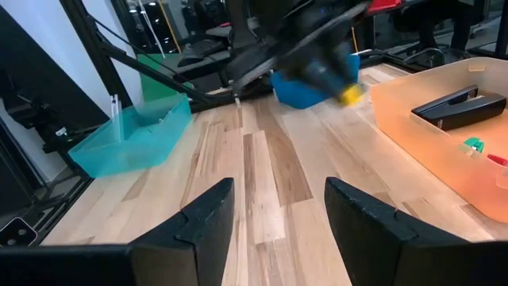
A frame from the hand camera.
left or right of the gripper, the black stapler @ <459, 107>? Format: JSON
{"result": "right"}

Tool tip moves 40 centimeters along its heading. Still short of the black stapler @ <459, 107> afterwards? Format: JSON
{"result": false}

